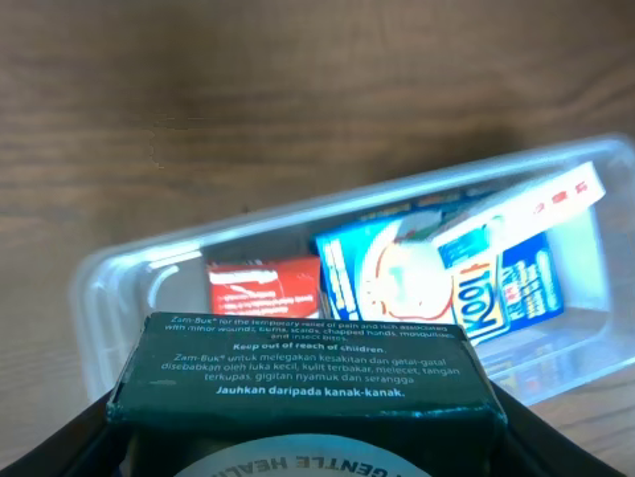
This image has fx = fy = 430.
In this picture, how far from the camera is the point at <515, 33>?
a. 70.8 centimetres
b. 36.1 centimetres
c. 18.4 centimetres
b
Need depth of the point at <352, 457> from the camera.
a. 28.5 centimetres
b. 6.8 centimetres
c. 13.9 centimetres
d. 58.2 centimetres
b
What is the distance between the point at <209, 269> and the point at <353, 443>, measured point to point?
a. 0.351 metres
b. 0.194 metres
b
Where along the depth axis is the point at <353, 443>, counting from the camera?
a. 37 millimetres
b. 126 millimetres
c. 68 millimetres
c
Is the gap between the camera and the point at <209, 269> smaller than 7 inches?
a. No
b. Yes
a
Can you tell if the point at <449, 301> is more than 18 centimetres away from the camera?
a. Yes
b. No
a
